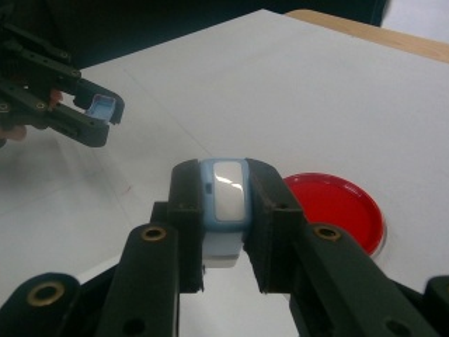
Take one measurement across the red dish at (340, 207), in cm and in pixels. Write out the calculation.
Actual span ≈ 7.0 cm
Edge pixels: (286, 177), (383, 231)
Span in the image = √((383 - 286)² + (231 - 177)²) = 111 px
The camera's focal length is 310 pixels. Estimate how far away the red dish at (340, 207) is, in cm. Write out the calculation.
Distance from the camera = focal length · actual span / span in the image = 310 · 7.0 / 111 = 19.5 cm
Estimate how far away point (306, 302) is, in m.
0.07
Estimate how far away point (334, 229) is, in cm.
7.3
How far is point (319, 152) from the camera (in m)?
0.27
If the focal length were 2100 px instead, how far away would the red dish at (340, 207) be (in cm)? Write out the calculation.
Distance from the camera = focal length · actual span / span in the image = 2100 · 7.0 / 111 = 132.4 cm
